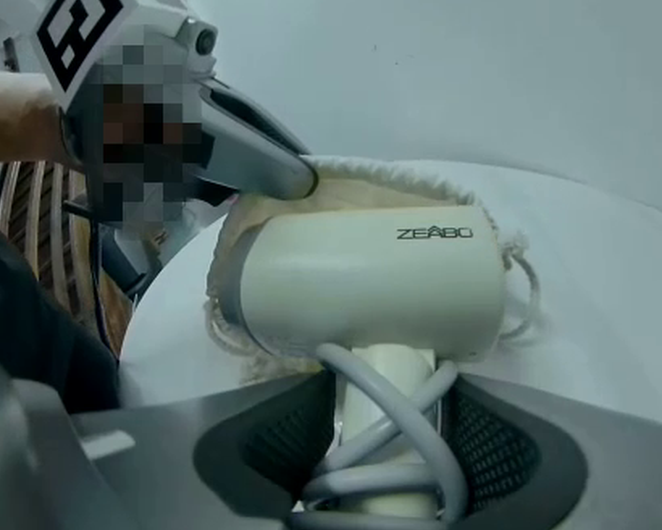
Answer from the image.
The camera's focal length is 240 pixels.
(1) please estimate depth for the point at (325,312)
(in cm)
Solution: Estimated at 9.1cm.
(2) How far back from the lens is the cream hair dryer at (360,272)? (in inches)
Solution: 3.4in from the camera.
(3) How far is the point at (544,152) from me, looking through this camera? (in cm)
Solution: 23.9cm, roughly.
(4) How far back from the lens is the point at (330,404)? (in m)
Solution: Looks like 0.092m.
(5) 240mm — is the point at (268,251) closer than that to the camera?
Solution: yep
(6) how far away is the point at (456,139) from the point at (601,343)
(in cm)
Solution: Roughly 39.3cm.
